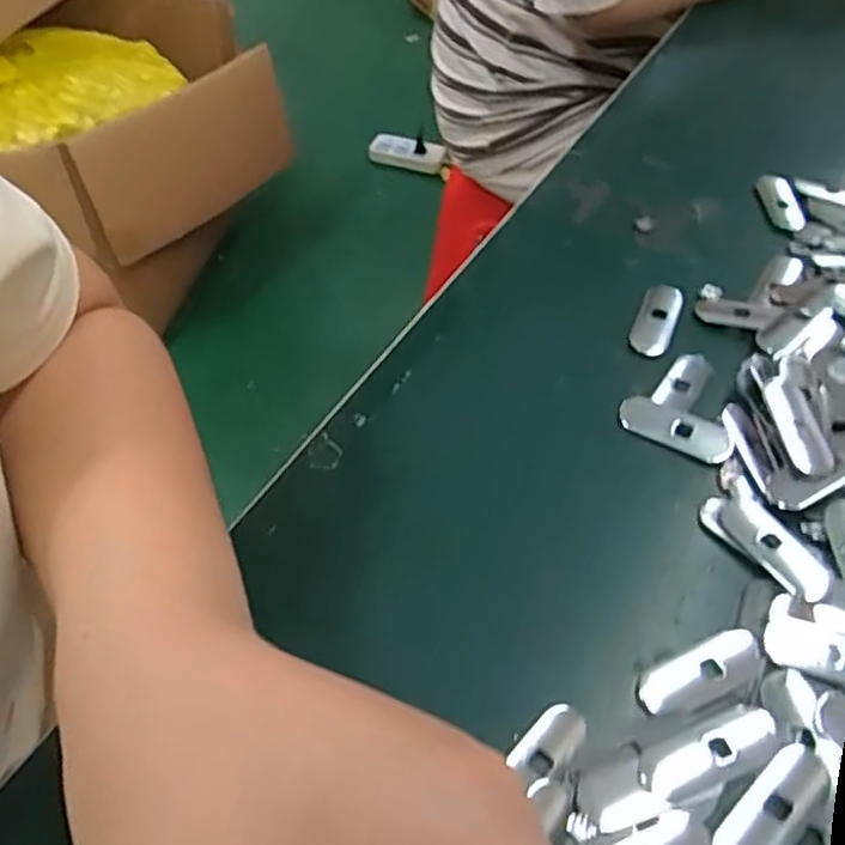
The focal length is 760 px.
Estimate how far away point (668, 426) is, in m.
0.346
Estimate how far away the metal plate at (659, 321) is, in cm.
39.8
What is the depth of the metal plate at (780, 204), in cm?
45.7
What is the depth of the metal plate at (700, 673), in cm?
28.4
